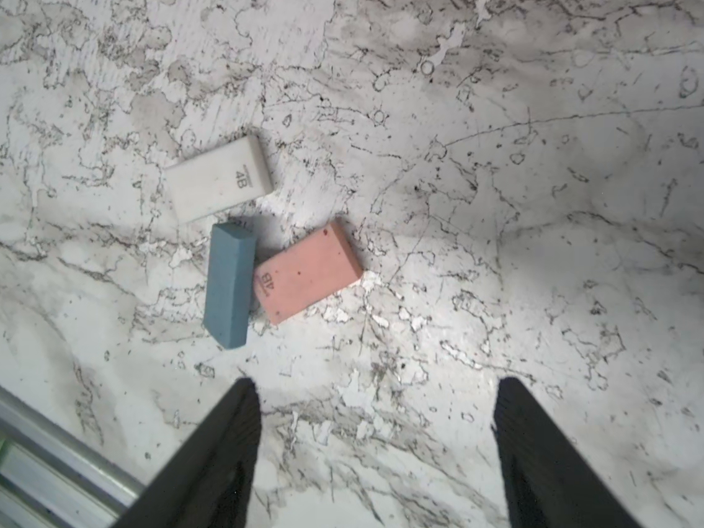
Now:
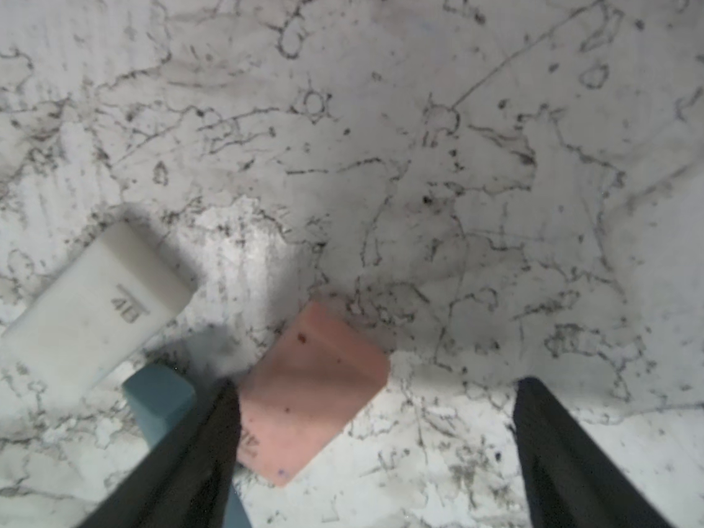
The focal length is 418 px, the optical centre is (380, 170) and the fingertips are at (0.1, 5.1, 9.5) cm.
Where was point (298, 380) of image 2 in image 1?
[312, 257]
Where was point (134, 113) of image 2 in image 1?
[289, 85]
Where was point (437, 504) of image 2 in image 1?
[355, 388]
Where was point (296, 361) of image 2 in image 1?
[315, 245]
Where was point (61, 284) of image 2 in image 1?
[205, 156]
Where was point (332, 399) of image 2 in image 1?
[326, 275]
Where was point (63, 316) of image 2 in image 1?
[202, 171]
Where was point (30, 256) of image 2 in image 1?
[195, 135]
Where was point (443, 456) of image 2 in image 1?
[370, 353]
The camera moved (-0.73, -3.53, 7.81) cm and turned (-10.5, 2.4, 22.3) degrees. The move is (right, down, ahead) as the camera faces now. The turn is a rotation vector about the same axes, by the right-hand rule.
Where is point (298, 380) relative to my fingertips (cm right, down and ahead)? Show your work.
In image 1: (312, 257)
Lens distortion: small
Without the rotation = (312, 257) rotated by (10.5, -2.4, -22.3) degrees = (319, 203)
Parallax in y = 203 - 380 = -177 px
Pixels from centre = 203 - 170 = 33 px
Depth = (focal length × move down - pixels from centre × move ahead) / parallax = (418 × (-3.53) - 33 × 7.81) / (-177) = (-1475.54 - 257.73) / (-177) = -1733.27 / (-177) = 9.8 cm
Right of the camera ≈ -1.9 cm
Down from the camera ≈ 4.6 cm
Offset = (right, down, depth) - fingertips = (-1.9, 4.6, 9.8) - (0.1, 5.1, 9.5) = (-2.0, -0.5, 0.3) cm
If I closed now, would that point be between the fingertips? yes
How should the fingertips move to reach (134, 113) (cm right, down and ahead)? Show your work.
In image 1: (289, 85)
Lens distortion: small
Without the rotation = (289, 85) rotated by (10.5, -2.4, -22.3) degrees = (224, 50)
Parallax in x = 224 - 134 = 90 px
Pixels from centre = 224 - 380 = -156 px
Depth = (focal length × move right - pixels from centre × move ahead) / parallax = (418 × (-0.73) - (-156) × 7.81) / 90 = (-305.14 - (-1218.36)) / 90 = 913.22 / 90 = 10.1 cm
Right of the camera = (x - centre x) × depth / focal length = (134 - 380) × 10.1 / 418 = -5.9 cm
Down from the camera = (y - centre y) × depth / focal length = (113 - 170) × 10.1 / 418 = -1.4 cm
Offset = (right, down, depth) - fingertips = (-5.9, -1.4, 10.1) - (0.1, 5.1, 9.5) = (-6.0, -6.5, 0.6) cm
If I closed now, would that point be between the fingertips? no
